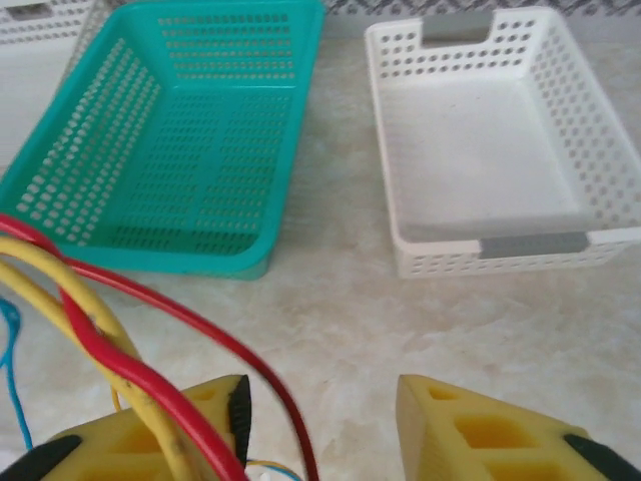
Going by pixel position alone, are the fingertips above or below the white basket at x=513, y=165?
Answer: below
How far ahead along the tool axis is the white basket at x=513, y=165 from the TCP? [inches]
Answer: 13.9 in
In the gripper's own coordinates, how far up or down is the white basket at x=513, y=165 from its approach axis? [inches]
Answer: 1.4 in down
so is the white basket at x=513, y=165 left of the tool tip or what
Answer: no
